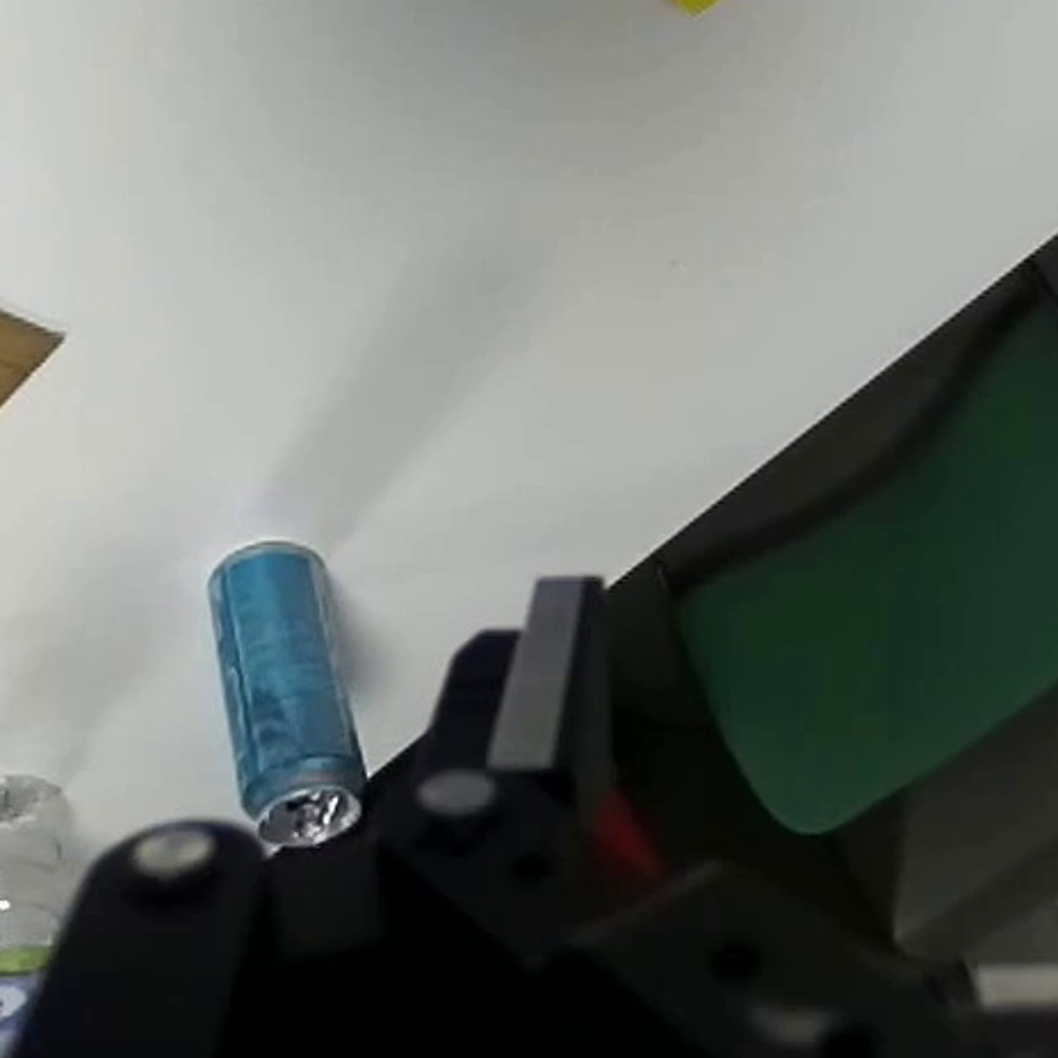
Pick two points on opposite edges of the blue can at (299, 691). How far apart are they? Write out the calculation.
True span: about 6.1 cm
Opposite edges: (227, 704), (342, 685)
Span in the image = sqrt((342 - 227)^2 + (704 - 685)^2) = 117 px
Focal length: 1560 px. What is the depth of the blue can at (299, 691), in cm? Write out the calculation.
Depth = focal length * true span / span in the image = 1560 * 6.1 / 117 = 81.3 cm
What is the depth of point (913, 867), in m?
1.897
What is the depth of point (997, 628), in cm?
130.8
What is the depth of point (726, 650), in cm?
144.6
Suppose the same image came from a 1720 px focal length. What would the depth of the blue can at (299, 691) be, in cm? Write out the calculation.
Depth = focal length * true span / span in the image = 1720 * 6.1 / 117 = 89.7 cm
